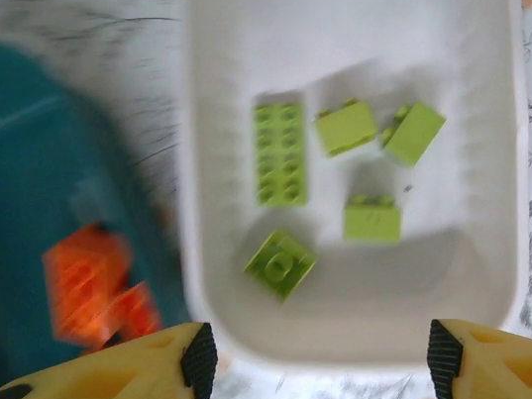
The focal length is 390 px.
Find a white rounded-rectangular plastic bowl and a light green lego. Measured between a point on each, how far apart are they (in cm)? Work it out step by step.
White rounded-rectangular plastic bowl: pixel (388, 31), depth ≈ 24.2 cm
Light green lego: pixel (419, 123), depth ≈ 21.2 cm
Difference in the image plane ≈ 6.4 cm
Depth difference = 24.2 − 21.2 = 3.0 cm
Straight-line distance = √(difference in the image plane² + depth difference²) = √(6.4² + 3.0²) = 7.1 cm
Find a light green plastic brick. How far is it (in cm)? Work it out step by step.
Position in the image: (282, 261)
Edge pixels: (265, 286), (297, 243)
Apparent span = √((297 − 265)² + (286 − 243)²) = 54 px
Actual span ≈ 3.2 cm
Distance = focal length × actual span / apparent span = 390 × 3.2 / 54 = 23.1 cm
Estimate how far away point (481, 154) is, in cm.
21.3
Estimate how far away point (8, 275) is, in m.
0.270
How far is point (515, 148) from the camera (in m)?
0.176
